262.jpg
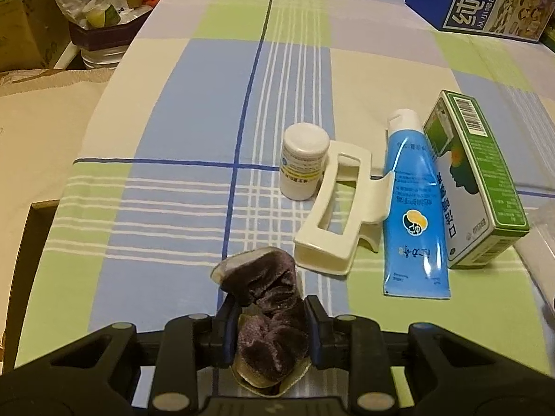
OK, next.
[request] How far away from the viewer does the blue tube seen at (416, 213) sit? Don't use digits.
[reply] twenty-two centimetres
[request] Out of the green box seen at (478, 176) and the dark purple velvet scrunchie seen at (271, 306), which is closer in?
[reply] the dark purple velvet scrunchie
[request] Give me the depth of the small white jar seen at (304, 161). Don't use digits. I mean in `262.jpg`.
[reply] twenty centimetres
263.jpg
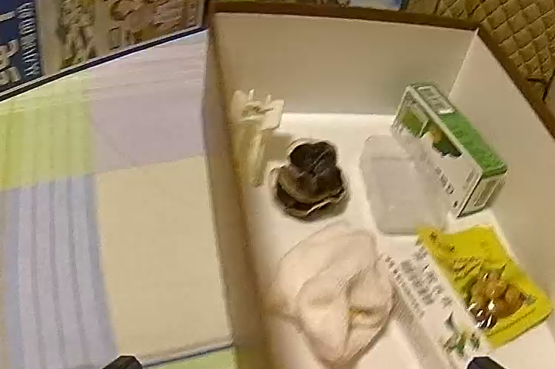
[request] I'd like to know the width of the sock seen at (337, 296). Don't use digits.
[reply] seven centimetres
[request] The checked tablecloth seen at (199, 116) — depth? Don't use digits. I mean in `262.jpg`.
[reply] twenty-six centimetres
